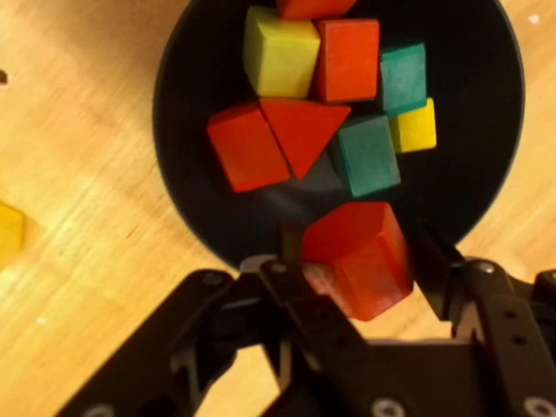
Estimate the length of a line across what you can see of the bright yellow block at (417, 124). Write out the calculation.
Physical span ~ 2.4 cm
Endpoints: (391, 129), (435, 122)
Span in pixels = sqrt((435 - 391)**2 + (129 - 122)**2) = 45 px
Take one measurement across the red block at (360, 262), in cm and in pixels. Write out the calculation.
Physical span ~ 4.3 cm
Endpoints: (330, 212), (388, 308)
Span in pixels = sqrt((388 - 330)**2 + (308 - 212)**2) = 112 px
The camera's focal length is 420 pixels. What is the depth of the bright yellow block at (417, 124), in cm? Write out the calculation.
Depth = focal length * physical span / span in pixels = 420 * 2.4 / 45 = 22.4 cm
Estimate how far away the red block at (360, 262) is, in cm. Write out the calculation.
Depth = focal length * physical span / span in pixels = 420 * 4.3 / 112 = 16.1 cm
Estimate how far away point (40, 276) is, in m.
0.28
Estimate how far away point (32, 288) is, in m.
0.28
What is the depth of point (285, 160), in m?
0.22
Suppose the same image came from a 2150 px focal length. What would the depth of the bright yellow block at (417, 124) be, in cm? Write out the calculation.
Depth = focal length * physical span / span in pixels = 2150 * 2.4 / 45 = 114.7 cm
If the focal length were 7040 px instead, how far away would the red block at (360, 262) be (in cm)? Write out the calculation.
Depth = focal length * physical span / span in pixels = 7040 * 4.3 / 112 = 270.3 cm
